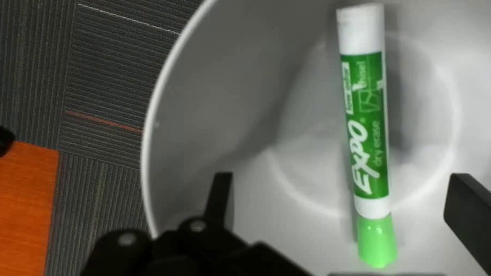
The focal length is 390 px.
Can I get the width of the printed label (centimetres)?
Answer: 1.5
Tell me the distance from the viewpoint to the green marker. Report lengths in centimetres.
Answer: 16.6
The printed label, length end to end (centimetres)?
Answer: 6.3
what depth is the bowl at
Report lengths in centimetres.
Answer: 15.5
